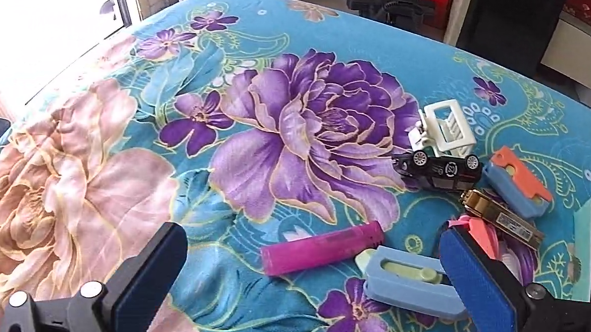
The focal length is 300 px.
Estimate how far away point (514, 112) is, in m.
0.289
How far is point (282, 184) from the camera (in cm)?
22.6
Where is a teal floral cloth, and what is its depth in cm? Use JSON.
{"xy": [249, 118], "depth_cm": 27.0}
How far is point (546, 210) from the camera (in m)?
0.214
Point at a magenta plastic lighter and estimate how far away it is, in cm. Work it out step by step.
Pixel: (320, 250)
Edges: (319, 234), (326, 264)
Apparent size = √((326 - 319)² + (264 - 234)²) = 31 px
Real size ≈ 2.0 cm
Distance from the camera = focal length × real size / apparent size = 300 × 2.0 / 31 = 19.4 cm
